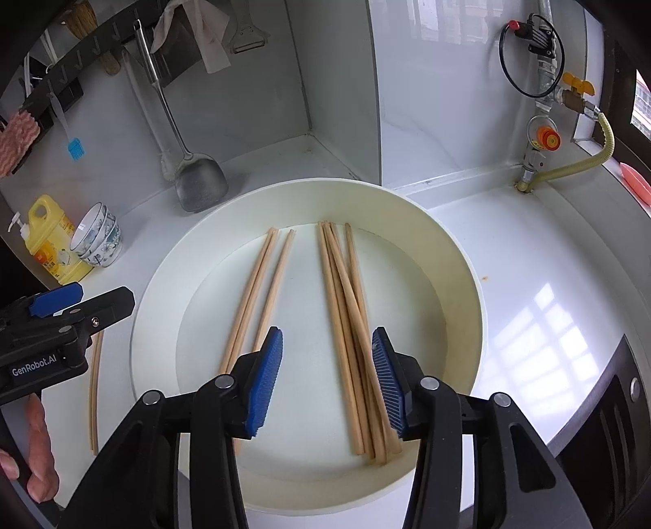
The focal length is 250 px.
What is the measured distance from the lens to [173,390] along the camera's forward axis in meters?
0.184

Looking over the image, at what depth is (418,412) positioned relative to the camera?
67 mm

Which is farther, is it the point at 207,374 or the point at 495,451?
the point at 207,374

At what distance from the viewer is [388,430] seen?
14.9 cm

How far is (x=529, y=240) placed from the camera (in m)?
0.263

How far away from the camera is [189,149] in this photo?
1.232ft

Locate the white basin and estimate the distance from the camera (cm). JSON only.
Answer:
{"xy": [468, 261], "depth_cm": 16.6}

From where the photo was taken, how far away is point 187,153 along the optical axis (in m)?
0.338

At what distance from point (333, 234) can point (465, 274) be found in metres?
0.146

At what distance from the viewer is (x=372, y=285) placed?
9.21 inches

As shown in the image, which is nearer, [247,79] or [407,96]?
[407,96]

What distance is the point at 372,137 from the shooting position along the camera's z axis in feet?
0.797

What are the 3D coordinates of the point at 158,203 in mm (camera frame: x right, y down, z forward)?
(-353, -155, 421)

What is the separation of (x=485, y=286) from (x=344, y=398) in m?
0.192

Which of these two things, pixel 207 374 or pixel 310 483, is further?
pixel 207 374

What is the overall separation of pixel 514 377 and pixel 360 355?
15.9cm

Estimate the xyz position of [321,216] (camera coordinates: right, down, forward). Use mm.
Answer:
(-6, -70, 283)

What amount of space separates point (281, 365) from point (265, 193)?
17.9cm
